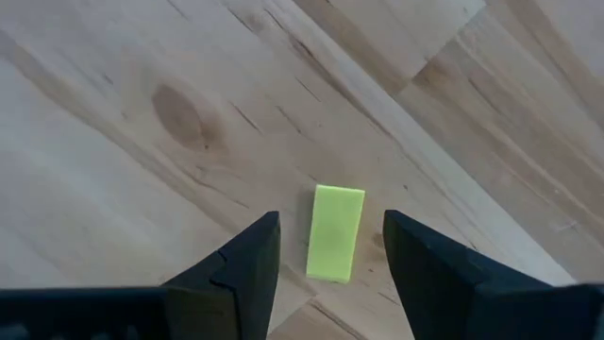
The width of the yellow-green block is 2.0cm.
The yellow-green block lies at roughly 13.3cm from the camera.
